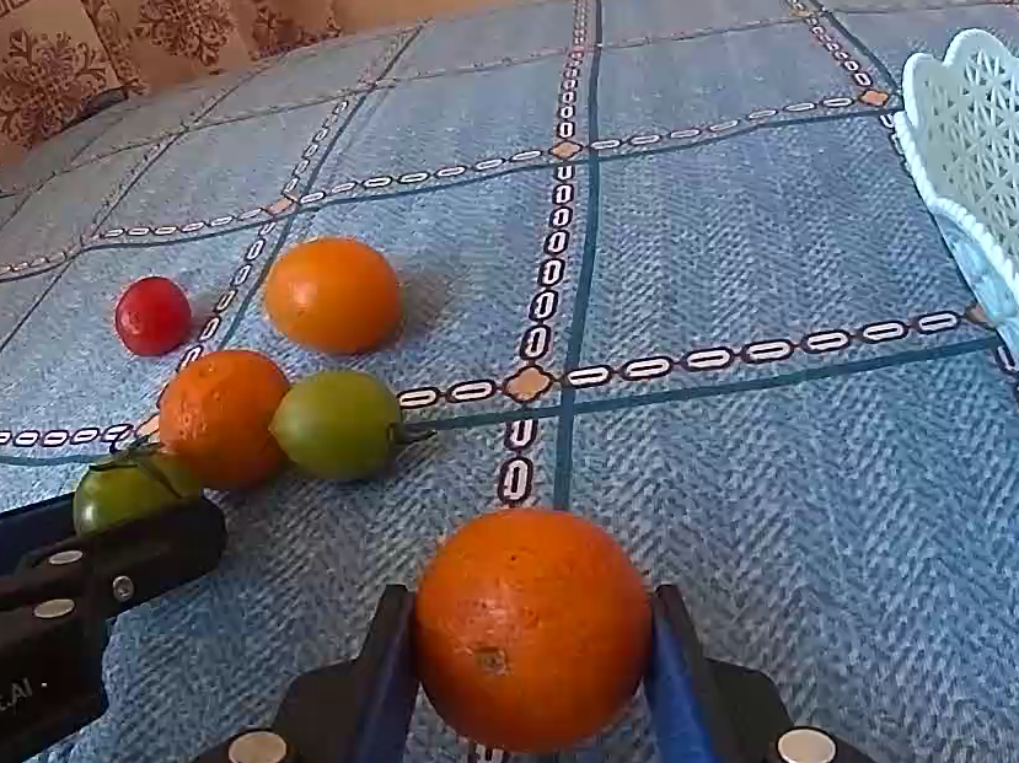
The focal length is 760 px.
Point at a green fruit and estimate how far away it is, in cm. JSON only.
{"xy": [338, 420], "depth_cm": 17.8}
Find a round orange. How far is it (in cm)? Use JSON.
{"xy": [215, 409], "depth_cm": 18.1}
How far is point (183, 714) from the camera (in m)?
0.150
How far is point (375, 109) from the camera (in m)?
0.359
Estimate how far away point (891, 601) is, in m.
0.131
